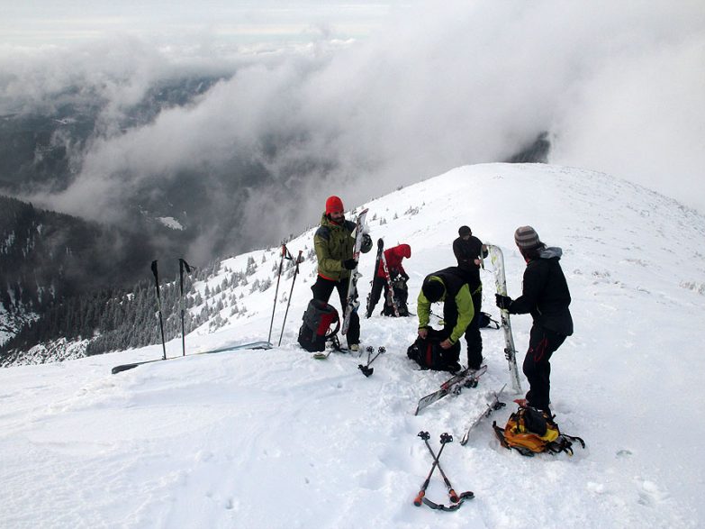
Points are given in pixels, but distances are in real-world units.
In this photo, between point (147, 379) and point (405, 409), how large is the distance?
3912mm

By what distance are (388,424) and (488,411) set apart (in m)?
1.48

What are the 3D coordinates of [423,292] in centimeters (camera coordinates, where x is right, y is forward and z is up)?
(117, 657, -46)

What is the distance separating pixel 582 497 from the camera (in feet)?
14.3

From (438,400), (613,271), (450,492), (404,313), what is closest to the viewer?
(450,492)

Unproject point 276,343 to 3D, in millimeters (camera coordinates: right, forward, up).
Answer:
(-1688, 8791, -1767)

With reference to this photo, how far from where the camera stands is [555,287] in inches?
218

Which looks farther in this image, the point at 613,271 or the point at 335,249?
the point at 613,271

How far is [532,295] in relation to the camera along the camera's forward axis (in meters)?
5.53

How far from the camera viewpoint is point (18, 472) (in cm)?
359

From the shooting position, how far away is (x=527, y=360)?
18.8 ft

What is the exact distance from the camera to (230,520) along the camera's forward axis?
3558 mm

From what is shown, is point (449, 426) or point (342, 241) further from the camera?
point (342, 241)

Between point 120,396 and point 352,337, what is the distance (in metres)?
4.03

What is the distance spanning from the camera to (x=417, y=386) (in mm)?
6660

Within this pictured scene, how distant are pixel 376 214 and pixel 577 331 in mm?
58200

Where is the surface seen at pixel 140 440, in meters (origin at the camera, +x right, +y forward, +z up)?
(-2.38, 4.39, -1.96)

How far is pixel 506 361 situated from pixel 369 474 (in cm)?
457

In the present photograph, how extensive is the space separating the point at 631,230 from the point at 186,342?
1183 inches

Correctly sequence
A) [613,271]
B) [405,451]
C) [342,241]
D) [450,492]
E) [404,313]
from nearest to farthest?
1. [450,492]
2. [405,451]
3. [342,241]
4. [404,313]
5. [613,271]

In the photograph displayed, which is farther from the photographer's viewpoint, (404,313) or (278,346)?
(404,313)

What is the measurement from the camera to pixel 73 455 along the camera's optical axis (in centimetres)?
400

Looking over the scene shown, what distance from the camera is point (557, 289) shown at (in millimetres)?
5535
